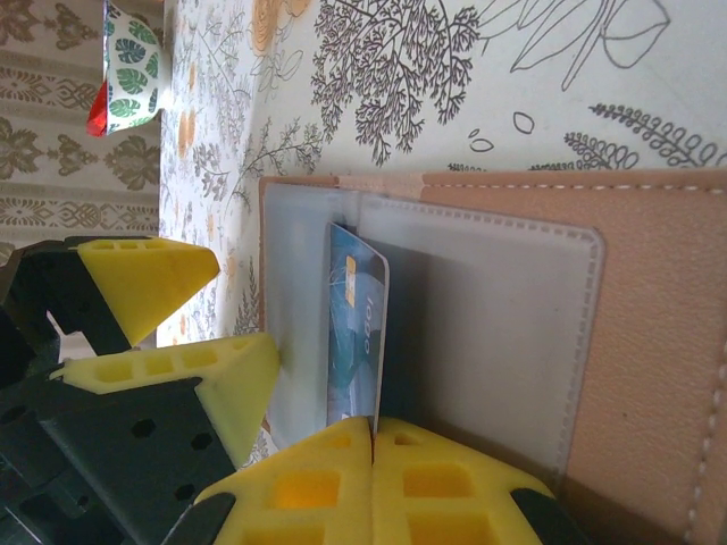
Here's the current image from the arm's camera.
> Please estimate how far the surface at [201, 18] lies from the surface at [243, 324]. Reply in plain English.
Roughly 230 millimeters in a straight line.
> Please estimate how far the surface at [335, 169] lies from the surface at [566, 241]. Reply in plain English.
Roughly 88 millimeters in a straight line.
> Please estimate how far the surface at [282, 421] lies from the surface at [241, 290]. Reply in plain English.
Roughly 83 millimeters in a straight line.
> The surface at [566, 241] or the surface at [243, 324]: which one is nearer the camera? Reply in plain English.
The surface at [566, 241] is nearer the lens.
> Is the surface at [94, 172] nearer to the point the photo was taken from than the surface at [201, 18]? (Y/N)
N.
